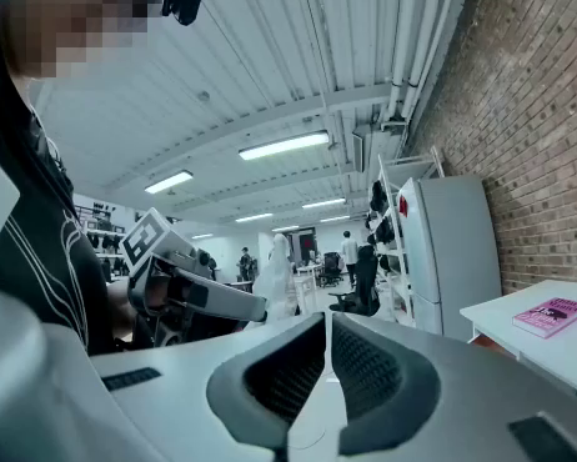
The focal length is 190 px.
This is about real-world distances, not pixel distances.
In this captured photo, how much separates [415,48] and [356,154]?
6.443 feet

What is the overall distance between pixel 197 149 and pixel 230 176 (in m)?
1.356

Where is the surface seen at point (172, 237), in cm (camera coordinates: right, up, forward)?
(-13.5, -0.9, 21.2)

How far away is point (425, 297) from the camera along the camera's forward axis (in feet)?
3.690

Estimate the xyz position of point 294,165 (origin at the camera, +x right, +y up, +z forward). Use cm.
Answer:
(9.1, 135.9, 378.9)

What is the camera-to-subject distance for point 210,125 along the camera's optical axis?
97.27 inches

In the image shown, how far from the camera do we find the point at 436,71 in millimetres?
1109

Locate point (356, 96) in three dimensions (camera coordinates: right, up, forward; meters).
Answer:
(0.766, 1.629, 1.847)

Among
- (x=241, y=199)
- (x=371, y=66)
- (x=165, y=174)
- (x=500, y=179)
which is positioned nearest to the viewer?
(x=500, y=179)

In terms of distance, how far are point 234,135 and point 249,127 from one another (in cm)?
27.2

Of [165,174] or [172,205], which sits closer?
[165,174]

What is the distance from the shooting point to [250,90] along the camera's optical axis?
75.37 inches

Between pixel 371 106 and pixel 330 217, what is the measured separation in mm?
2510

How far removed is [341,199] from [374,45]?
3.037 m

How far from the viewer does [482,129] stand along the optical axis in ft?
2.665

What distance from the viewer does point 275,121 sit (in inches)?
88.95

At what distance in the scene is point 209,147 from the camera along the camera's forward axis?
2.716 metres

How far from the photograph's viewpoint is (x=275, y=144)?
240.7cm

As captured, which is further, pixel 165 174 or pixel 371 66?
pixel 165 174

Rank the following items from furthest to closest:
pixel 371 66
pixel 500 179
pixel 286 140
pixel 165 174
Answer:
pixel 165 174
pixel 286 140
pixel 371 66
pixel 500 179

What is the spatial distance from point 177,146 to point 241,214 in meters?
2.239

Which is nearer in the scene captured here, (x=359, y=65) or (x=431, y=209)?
(x=431, y=209)

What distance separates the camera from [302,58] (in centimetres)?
149.2
